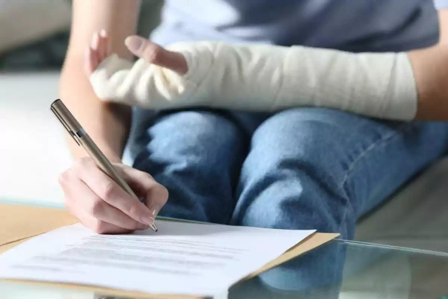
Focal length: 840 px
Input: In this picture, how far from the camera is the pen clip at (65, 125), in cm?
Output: 67.1 centimetres
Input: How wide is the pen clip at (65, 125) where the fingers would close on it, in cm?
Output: 0.3 centimetres
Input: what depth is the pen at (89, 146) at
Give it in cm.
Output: 67.7 centimetres
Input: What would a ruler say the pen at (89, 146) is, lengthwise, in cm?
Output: 13.2 centimetres
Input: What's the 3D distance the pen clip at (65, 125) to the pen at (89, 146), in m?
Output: 0.026 metres
